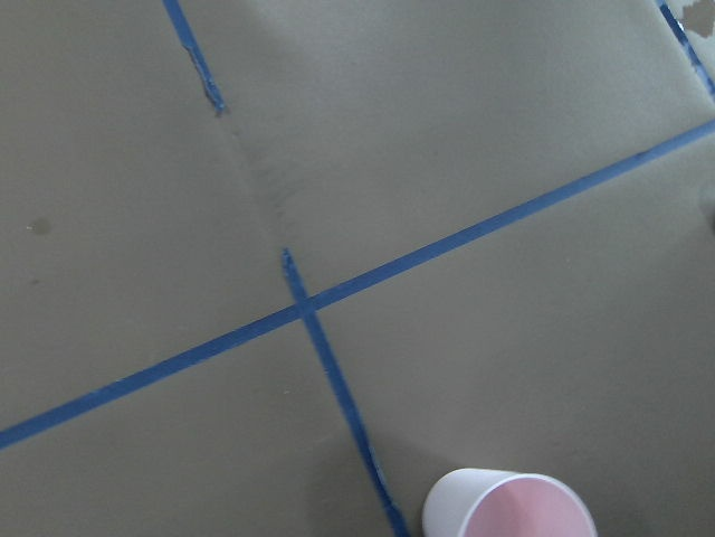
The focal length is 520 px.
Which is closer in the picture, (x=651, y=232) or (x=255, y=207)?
(x=255, y=207)

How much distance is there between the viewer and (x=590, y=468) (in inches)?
14.07

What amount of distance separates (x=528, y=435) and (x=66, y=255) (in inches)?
12.72

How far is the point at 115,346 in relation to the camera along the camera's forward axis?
317 millimetres

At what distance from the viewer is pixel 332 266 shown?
353 mm

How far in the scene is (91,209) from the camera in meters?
0.331

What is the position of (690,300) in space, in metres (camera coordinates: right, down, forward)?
(0.257, 0.022, 0.400)

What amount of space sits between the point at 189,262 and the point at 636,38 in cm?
41.2

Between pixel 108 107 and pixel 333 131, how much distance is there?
0.151 meters

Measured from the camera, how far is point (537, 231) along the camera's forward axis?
388 millimetres

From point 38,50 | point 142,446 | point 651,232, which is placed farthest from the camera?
point 651,232

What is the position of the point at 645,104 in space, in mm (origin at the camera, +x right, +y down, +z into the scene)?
(239, -139, 431)

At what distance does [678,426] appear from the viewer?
376mm

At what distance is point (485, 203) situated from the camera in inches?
15.13

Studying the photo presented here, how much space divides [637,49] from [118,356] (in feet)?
1.541

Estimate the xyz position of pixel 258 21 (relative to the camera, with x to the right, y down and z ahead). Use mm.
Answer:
(-73, -183, 381)

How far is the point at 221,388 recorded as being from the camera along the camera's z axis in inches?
12.73

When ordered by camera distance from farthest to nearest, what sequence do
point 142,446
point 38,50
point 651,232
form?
point 651,232 → point 38,50 → point 142,446

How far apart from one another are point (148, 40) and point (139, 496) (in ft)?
0.979

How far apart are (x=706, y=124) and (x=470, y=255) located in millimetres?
251

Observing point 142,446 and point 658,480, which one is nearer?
point 142,446

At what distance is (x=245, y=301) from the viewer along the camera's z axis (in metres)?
0.337
